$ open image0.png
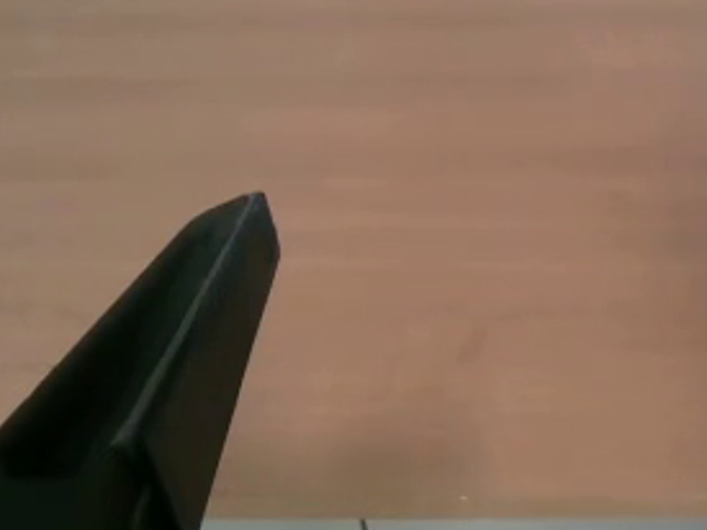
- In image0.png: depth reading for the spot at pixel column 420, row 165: 0.518 metres
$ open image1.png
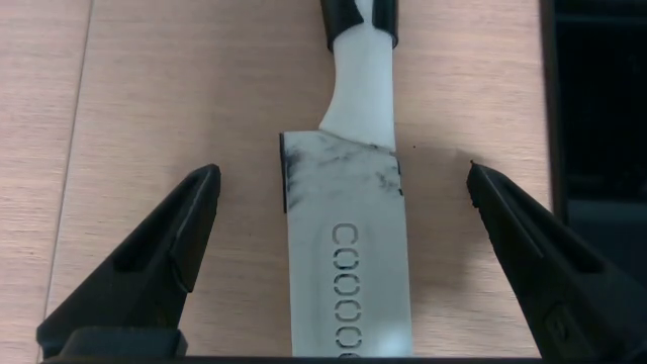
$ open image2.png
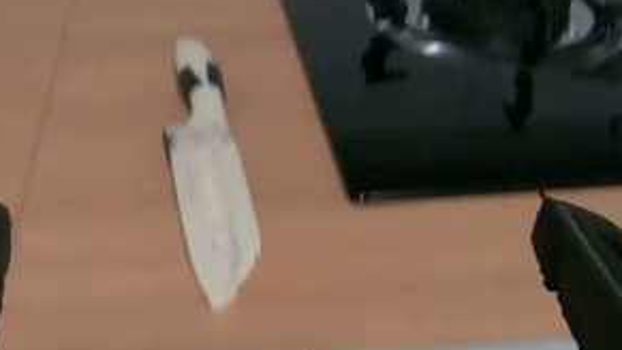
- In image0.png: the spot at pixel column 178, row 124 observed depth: 0.591 metres
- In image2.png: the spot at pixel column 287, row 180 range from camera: 0.450 metres
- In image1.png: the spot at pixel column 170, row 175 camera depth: 0.144 metres
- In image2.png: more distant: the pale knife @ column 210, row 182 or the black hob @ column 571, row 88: The black hob
